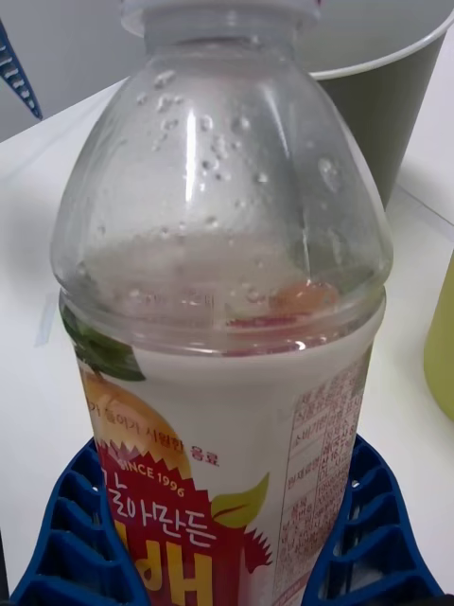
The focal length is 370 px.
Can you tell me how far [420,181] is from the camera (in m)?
0.49

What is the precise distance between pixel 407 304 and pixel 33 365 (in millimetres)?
440

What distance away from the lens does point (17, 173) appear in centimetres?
68.0

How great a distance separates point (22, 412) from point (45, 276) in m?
0.20

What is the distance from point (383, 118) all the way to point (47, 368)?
1.417 feet

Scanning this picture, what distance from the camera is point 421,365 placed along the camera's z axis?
1.221ft

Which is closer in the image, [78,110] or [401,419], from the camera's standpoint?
[401,419]

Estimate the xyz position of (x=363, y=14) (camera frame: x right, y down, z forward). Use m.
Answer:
(0.142, -0.294, 0.371)

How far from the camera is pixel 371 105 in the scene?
28.4 cm

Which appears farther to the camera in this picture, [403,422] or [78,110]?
[78,110]

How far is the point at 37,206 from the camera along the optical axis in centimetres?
61.7

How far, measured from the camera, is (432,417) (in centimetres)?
34.5

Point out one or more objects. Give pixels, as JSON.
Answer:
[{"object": "bottle", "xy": [221, 312]}]

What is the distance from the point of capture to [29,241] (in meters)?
0.57

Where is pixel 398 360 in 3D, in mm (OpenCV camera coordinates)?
(180, 56, 379)

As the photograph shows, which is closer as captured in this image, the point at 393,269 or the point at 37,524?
the point at 37,524

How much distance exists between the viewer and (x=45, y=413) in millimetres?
410

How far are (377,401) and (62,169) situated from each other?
634mm
